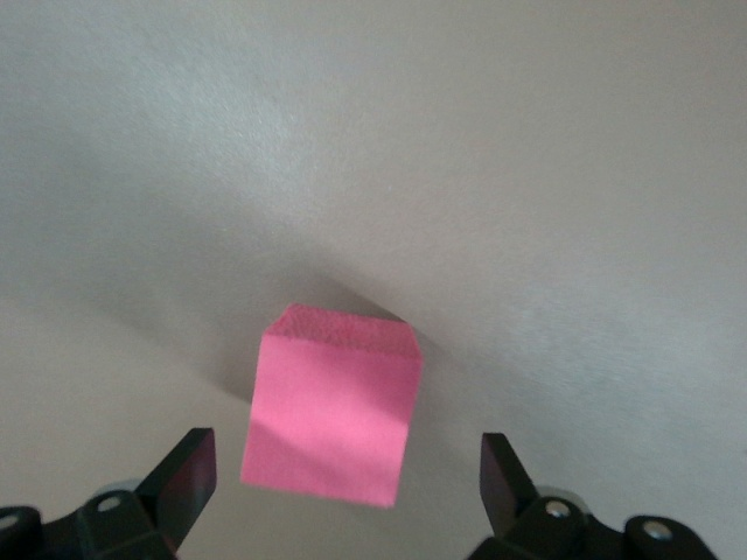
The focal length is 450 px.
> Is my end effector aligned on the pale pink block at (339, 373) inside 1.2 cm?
No
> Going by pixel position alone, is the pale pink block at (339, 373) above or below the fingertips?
Above
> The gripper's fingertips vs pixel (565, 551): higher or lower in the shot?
Higher
